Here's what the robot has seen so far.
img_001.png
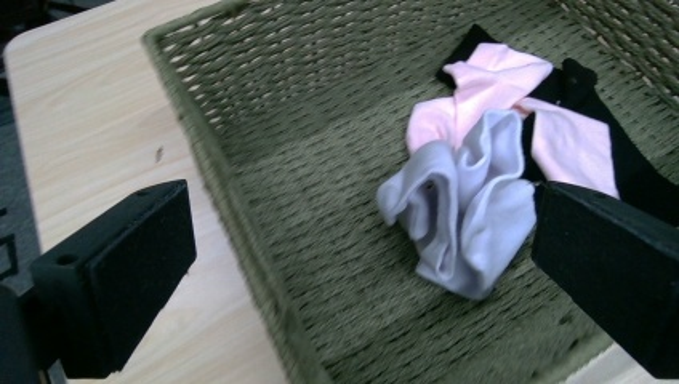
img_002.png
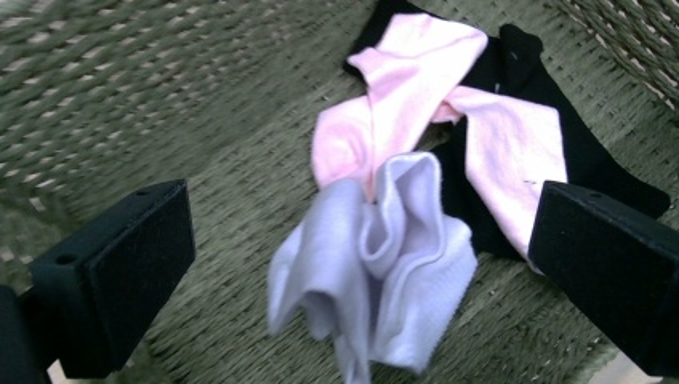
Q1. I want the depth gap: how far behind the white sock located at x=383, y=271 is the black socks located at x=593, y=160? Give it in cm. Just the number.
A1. 8.3

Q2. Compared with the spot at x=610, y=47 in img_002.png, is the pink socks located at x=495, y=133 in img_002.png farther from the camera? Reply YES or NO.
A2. NO

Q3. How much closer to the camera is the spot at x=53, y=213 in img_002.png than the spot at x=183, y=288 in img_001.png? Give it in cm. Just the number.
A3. 5.6

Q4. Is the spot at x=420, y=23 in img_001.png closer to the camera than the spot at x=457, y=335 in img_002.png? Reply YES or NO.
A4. NO

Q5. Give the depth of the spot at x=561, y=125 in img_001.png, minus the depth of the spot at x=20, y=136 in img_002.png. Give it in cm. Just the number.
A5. 10.1

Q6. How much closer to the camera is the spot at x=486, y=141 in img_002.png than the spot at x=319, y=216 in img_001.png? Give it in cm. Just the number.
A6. 7.6

